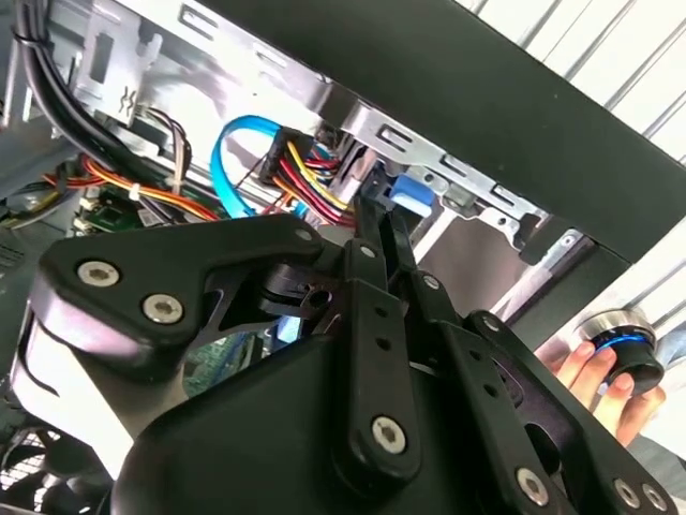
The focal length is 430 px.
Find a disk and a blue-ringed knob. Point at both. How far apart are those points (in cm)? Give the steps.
Disk: pixel (413, 191), depth ≈ 16.0 cm
Blue-ringed knob: pixel (623, 348), depth ≈ 36.9 cm
Gap in the image plane ≈ 24.5 cm
Depth gap = 36.9 - 16.0 = 20.9 cm
Total distance = sqrt(gap in the image plane^2 + depth gap^2) = sqrt(24.5^2 + 20.9^2) = 32.2 cm
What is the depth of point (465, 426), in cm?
7.8
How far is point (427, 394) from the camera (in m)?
0.087
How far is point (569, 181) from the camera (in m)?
0.142
